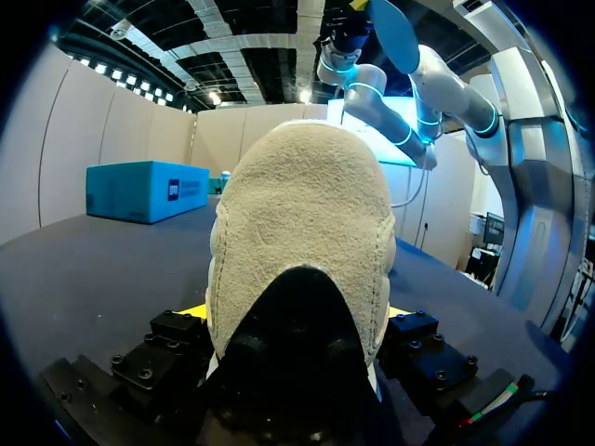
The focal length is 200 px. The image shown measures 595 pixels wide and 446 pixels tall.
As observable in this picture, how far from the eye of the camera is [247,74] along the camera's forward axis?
4125 millimetres

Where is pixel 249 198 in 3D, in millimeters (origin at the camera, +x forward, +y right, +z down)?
(69, -17, -10)

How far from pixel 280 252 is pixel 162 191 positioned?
1.491 feet

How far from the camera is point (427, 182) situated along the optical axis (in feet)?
6.50

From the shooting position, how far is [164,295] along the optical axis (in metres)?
0.14

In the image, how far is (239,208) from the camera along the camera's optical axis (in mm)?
69

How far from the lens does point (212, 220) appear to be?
466 mm

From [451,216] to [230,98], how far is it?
671.7 cm

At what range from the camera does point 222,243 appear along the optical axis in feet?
0.22

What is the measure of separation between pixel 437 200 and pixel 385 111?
2191mm

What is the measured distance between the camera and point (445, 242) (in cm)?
202.4

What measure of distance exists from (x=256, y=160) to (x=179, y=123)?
304.0 cm

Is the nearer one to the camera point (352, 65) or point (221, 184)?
point (352, 65)

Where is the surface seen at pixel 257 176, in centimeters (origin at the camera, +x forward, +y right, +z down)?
(7.0, -1.4, -1.9)

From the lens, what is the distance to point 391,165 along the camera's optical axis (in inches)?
76.00

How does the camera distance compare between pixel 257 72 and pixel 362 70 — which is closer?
pixel 362 70

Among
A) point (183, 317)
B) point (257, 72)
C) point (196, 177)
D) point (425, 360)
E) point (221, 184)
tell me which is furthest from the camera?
point (257, 72)

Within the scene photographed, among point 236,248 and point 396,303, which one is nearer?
point 236,248

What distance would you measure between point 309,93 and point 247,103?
2060mm

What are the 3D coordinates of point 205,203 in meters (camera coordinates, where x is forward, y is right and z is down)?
(0.685, -0.339, -0.093)

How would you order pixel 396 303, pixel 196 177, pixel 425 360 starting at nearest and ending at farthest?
pixel 425 360, pixel 396 303, pixel 196 177

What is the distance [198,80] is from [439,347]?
6928mm

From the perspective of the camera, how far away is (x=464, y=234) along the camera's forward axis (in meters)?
1.95
